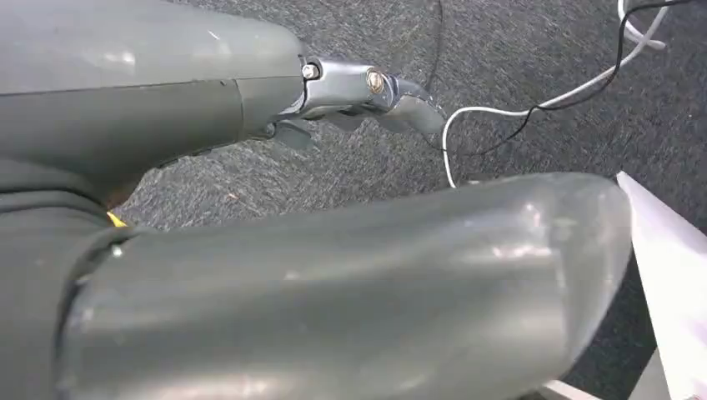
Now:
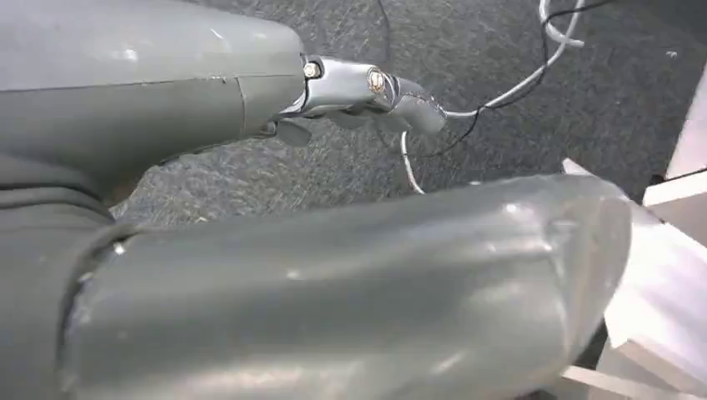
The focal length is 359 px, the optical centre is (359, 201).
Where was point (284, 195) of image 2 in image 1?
[315, 180]
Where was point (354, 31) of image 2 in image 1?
[405, 15]
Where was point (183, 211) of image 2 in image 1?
[214, 185]
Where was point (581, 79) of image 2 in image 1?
[650, 86]
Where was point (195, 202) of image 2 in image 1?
[226, 178]
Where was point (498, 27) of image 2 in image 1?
[562, 22]
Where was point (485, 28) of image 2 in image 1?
[547, 22]
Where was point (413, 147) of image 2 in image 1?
[454, 143]
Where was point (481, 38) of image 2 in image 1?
[541, 33]
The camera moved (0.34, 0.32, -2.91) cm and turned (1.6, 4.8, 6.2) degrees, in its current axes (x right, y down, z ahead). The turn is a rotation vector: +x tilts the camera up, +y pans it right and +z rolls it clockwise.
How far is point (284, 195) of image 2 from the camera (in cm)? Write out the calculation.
Match in image 1: (315, 180)
Lens distortion: small
Without the rotation = (315, 180) rotated by (-1.6, -4.8, -6.2) degrees = (283, 196)
Shift in x = 283 - 284 = -1 px, too small to triangulate
Depth ≈ 79.7 cm
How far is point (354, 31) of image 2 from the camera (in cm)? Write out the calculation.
Match in image 1: (405, 15)
Lens distortion: small
Without the rotation = (405, 15) rotated by (-1.6, -4.8, -6.2) degrees = (355, 26)
Shift in y = 26 - 31 = -5 px, too small to triangulate
Depth ≈ 86.8 cm
